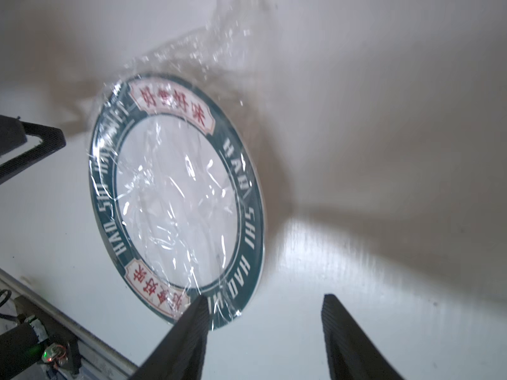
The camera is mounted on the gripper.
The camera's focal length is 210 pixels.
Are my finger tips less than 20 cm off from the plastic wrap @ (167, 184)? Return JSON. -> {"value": true}
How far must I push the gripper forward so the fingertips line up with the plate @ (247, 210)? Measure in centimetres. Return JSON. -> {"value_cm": 5.5}
